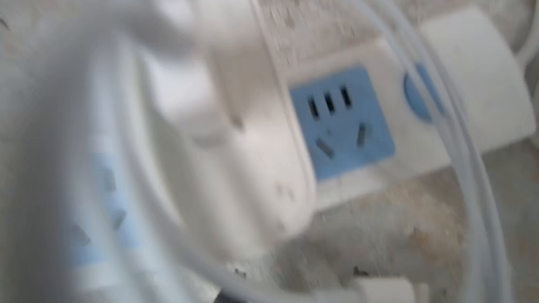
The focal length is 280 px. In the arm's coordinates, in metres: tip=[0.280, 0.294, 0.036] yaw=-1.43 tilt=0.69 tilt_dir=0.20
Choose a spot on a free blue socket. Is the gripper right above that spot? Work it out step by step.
Free blue socket: pixel (341, 122)
Going straight down, the gripper lands at: (297, 269)
Error right in the image ≈ 0.018 m
Error up in the image ≈ 0.053 m
Image right, in the arm's axes = (cos(yaw), sin(yaw)) = (cos(-1.43), sin(-1.43)) = (0.140, -0.990)
Image up, in the arm's axes = (-sin(yaw), cos(yaw)) = (0.990, 0.140)
Move = error right · image right + error up · image up = 0.018 · (0.140, -0.990) + 0.053 · (0.990, 0.140) = (0.055, -0.010) m
New position = tip + move = (0.280, 0.294) + (0.055, -0.010) = (0.335, 0.284) m
Length of the move = √(0.055² + (-0.010)²) = 0.056 m
Lined up (within 0.02 m)? 0.056 ≥ 0.02, so no
